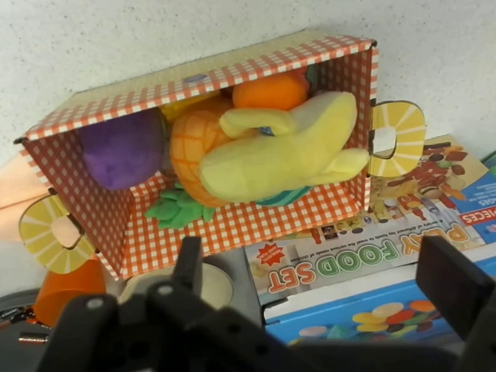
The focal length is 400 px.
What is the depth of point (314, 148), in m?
0.281
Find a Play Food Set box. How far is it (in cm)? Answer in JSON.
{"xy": [372, 257], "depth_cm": 38.2}
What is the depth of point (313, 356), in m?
0.089
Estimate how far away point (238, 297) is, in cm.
62.6
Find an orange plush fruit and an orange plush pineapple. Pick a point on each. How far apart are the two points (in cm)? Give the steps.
Orange plush fruit: at (269, 93), depth ≈ 30.5 cm
Orange plush pineapple: at (192, 146), depth ≈ 32.8 cm
Difference in the image plane ≈ 7.1 cm
Depth difference = 32.8 - 30.5 = 2.3 cm
Distance = √(difference in the image plane² + depth difference²) = √(7.1² + 2.3²) = 7.5 cm
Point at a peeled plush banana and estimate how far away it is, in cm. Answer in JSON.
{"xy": [283, 160], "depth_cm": 28.5}
